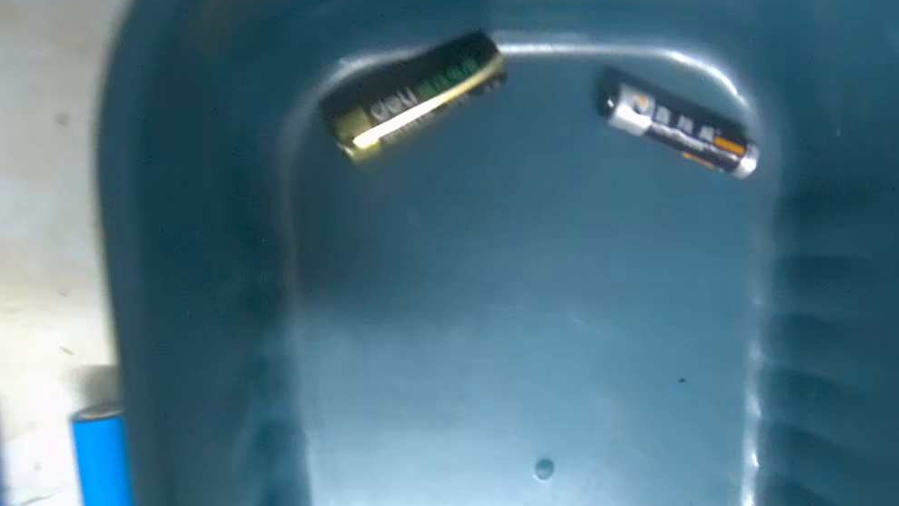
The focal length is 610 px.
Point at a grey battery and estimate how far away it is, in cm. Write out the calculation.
Position in the image: (641, 112)
Endpoints: (597, 91), (758, 159)
Span in pixels = √((758 − 597)² + (159 − 91)²) = 175 px
True span ≈ 4.7 cm
Depth = focal length × true span ÷ span in pixels = 610 × 4.7 ÷ 175 = 16.4 cm
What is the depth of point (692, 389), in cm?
17.9
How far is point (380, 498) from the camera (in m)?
0.164
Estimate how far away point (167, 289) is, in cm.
9.9
